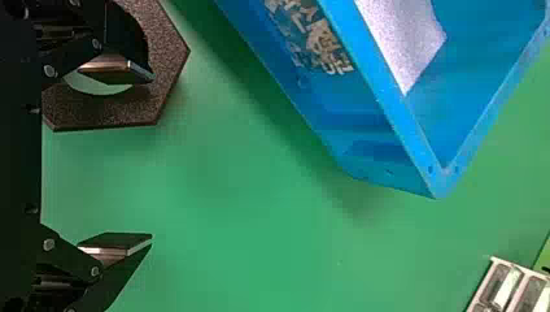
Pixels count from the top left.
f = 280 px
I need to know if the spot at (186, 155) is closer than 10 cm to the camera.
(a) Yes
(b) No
(b) No
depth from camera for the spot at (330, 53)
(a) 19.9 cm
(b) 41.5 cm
(a) 19.9 cm
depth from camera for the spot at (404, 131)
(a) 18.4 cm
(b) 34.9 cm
(a) 18.4 cm
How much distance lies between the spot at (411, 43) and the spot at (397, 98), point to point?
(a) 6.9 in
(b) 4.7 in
(a) 6.9 in
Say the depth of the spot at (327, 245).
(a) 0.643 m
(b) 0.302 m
(b) 0.302 m
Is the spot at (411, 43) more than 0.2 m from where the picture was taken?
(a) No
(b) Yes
(b) Yes
